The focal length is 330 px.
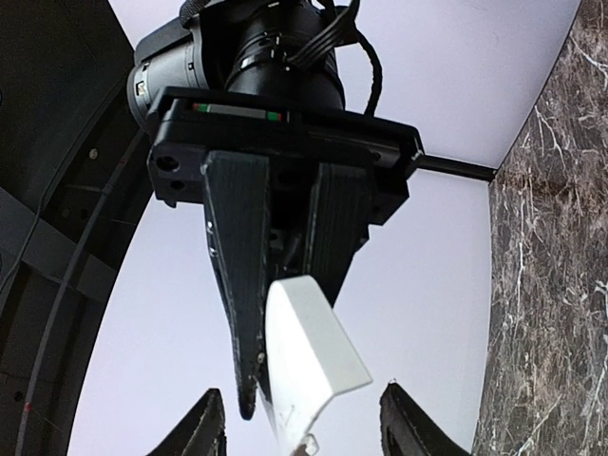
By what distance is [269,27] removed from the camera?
0.463 feet

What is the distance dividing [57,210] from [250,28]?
8.767ft

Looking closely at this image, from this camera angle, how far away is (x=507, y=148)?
0.705 meters

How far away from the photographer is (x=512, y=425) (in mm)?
384

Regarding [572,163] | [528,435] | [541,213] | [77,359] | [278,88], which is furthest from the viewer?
[77,359]

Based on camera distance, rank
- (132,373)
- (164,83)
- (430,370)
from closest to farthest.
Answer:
(164,83) → (430,370) → (132,373)

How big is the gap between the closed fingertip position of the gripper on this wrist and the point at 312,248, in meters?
0.049

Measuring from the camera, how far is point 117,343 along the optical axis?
2.321 feet

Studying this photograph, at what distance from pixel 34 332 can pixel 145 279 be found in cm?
203.2

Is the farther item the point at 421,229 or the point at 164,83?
the point at 421,229

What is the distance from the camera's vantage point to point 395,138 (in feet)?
0.380

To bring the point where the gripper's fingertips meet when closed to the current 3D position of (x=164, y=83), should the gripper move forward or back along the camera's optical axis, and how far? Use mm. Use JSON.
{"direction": "forward", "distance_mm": 74}

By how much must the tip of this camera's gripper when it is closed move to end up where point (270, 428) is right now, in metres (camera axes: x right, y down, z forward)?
(-0.057, 0.370, 0.512)

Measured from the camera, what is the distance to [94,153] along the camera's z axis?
2396mm

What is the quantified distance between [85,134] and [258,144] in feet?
8.771

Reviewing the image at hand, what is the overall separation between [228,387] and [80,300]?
7.567 ft

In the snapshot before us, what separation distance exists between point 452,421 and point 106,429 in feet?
2.635

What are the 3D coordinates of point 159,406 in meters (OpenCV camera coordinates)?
(-0.315, 0.406, 0.629)

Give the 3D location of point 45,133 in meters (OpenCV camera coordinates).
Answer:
(-1.803, -0.689, 1.789)

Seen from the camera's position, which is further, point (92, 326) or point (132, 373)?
point (92, 326)

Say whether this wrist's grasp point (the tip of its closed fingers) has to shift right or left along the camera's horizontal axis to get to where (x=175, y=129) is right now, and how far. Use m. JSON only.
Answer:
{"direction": "left", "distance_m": 0.038}

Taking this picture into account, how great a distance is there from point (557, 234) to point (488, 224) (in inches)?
14.14

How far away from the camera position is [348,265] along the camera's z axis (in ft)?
0.310

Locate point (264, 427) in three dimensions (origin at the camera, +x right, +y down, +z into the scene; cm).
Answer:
(-6.7, 42.3, 60.6)

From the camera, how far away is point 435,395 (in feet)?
1.922

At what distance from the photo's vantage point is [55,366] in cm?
196.3

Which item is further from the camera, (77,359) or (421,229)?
(77,359)
